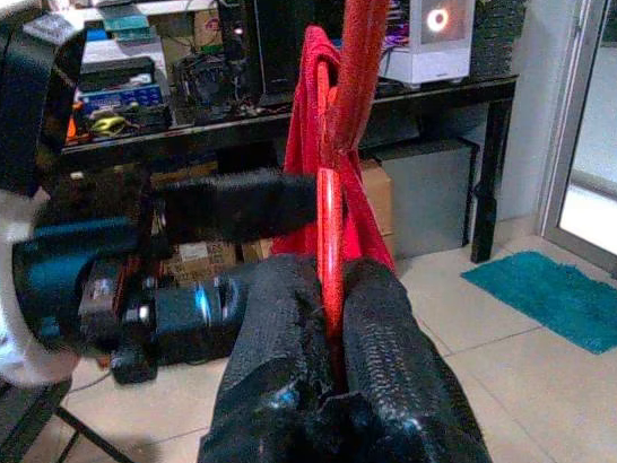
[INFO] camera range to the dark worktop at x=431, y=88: 1.23 meters
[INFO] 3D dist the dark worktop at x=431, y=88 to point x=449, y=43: 0.12 meters
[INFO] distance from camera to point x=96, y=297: 0.13 meters
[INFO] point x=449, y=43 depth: 1.19 meters
